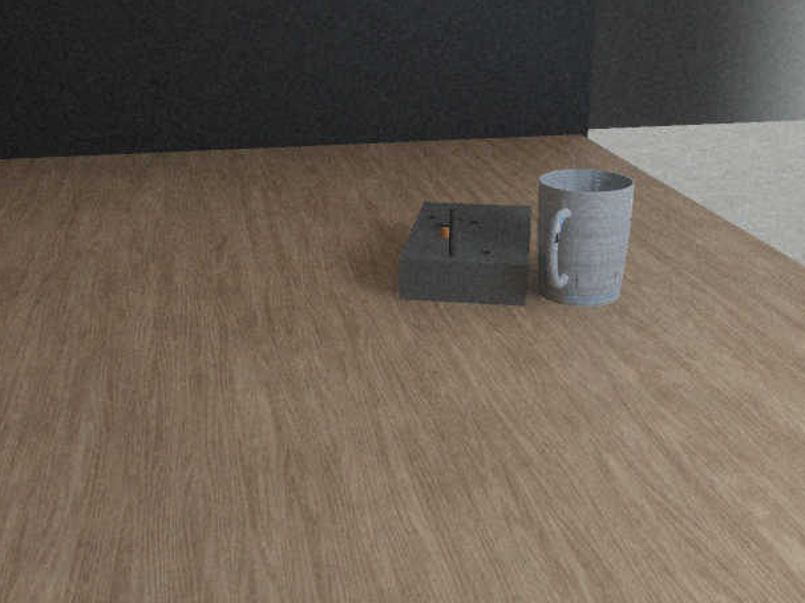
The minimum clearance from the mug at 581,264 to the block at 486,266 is 0.4in.
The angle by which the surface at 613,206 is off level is 89 degrees.
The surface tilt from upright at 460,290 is 0 degrees.
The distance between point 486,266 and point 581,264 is 3.6in.
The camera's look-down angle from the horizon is 21 degrees.
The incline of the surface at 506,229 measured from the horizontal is 0 degrees.
